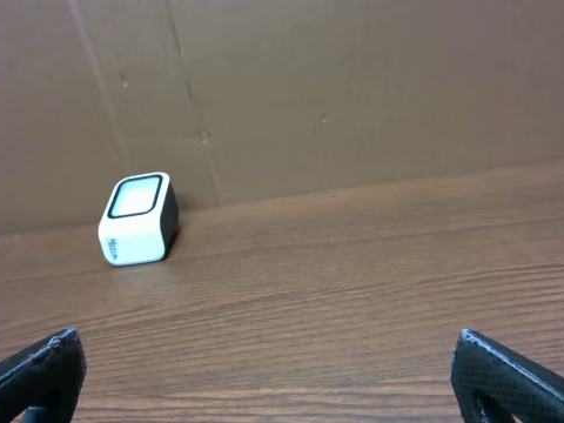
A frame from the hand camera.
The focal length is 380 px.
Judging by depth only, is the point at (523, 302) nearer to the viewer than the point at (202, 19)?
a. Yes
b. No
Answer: a. Yes
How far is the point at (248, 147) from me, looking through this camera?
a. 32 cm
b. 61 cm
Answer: b. 61 cm
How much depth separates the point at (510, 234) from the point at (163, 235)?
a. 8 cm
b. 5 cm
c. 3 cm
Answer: a. 8 cm
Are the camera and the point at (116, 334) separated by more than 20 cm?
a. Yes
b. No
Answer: a. Yes
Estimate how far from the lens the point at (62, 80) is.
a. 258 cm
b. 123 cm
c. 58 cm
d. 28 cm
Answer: c. 58 cm
